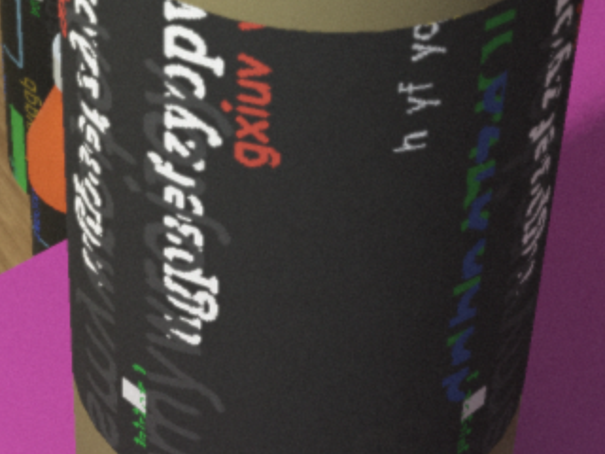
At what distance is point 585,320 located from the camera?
21.53 inches

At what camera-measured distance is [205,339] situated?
16.63 inches

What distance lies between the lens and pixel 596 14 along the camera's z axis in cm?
62.4

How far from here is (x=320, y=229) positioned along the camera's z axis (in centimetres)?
39.9

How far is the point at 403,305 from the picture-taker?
0.415 m

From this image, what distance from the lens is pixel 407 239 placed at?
0.404 m

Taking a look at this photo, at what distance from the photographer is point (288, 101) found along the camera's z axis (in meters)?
0.381

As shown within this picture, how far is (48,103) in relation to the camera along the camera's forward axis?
2.813ft
